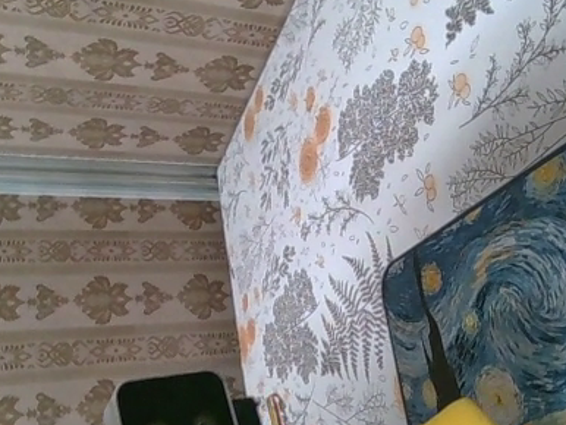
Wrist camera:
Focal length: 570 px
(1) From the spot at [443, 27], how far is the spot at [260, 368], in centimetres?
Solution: approximately 42.9 centimetres
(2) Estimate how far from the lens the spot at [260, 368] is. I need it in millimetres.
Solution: approximately 641 millimetres
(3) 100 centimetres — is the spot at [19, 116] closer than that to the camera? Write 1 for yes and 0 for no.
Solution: 1
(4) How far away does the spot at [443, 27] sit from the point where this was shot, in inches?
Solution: approximately 13.6 inches
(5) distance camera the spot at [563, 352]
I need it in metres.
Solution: approximately 0.164 metres
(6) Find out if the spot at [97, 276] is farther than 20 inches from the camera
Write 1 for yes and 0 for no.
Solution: 1
